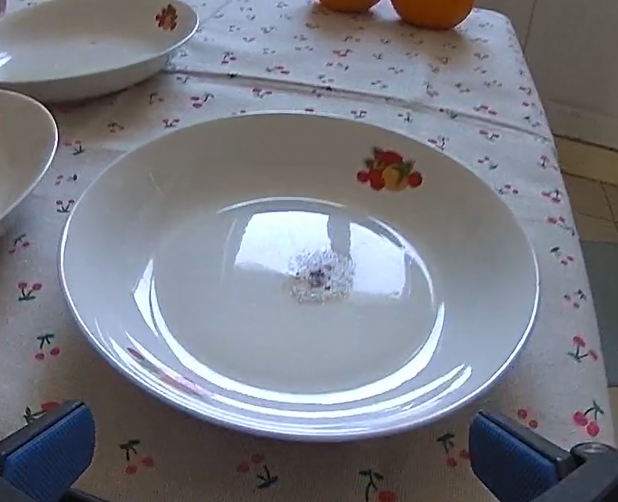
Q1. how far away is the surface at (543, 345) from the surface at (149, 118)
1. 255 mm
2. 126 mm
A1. 1. 255 mm

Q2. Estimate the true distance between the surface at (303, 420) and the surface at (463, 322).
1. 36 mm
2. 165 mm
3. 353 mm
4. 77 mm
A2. 4. 77 mm

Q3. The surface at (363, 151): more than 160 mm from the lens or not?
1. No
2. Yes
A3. 2. Yes

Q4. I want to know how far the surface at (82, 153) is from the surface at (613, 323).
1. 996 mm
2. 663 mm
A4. 1. 996 mm

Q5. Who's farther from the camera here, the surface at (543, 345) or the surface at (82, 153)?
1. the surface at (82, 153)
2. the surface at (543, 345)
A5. 1. the surface at (82, 153)

